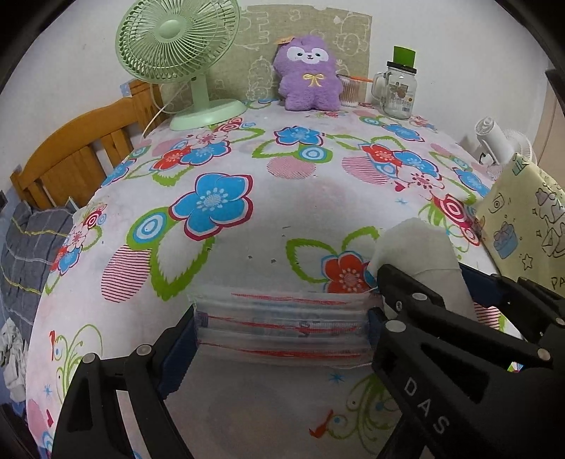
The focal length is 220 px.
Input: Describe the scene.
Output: A black gripper holds a clear, shiny item with red stripes over a table with a floral tablecloth. Toward the back of the table are a fan, a plush toy and a jar. A wooden chair stands on the left, and a yellowish patterned item is on the right.
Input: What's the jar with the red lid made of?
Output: The lid is green; the jar looks like clear glass.
Input: I'd like the distance from the camera to the point @ (420, 247).
Output: 4.2 inches
Input: Which sits closer to the camera, the purple plush toy @ (307, 78) or the point @ (350, 92), in this frame?
Output: the purple plush toy
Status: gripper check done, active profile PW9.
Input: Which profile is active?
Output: PW9
Input: Judge whether the spot at pixel (271, 414) lies more than 2 inches away from the camera.
Output: yes
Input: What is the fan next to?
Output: The fan is next to a plush toy on the table.
